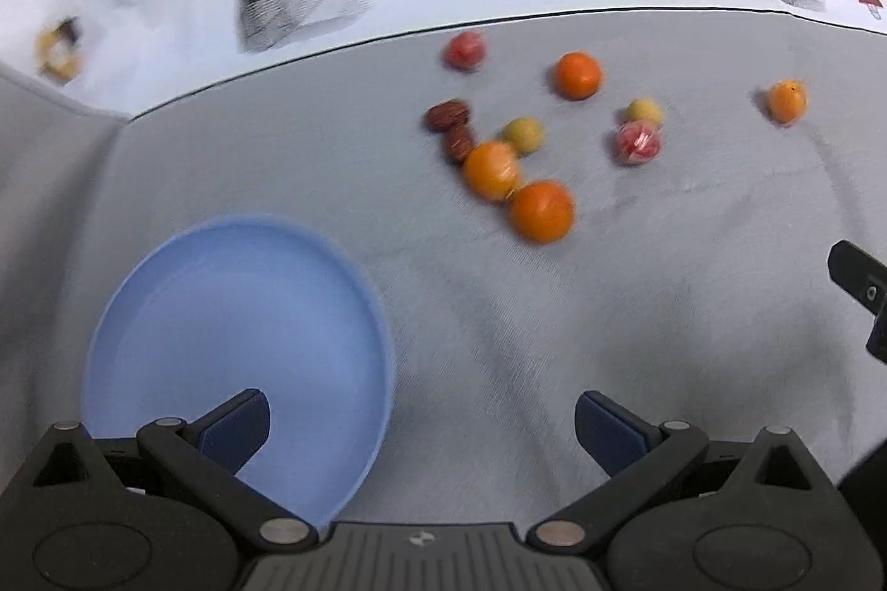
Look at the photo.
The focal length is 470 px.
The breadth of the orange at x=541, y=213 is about four centimetres.
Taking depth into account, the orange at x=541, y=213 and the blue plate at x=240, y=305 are nineteen centimetres apart.
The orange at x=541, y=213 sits twenty-seven centimetres from the camera.
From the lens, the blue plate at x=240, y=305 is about twenty-seven centimetres away.
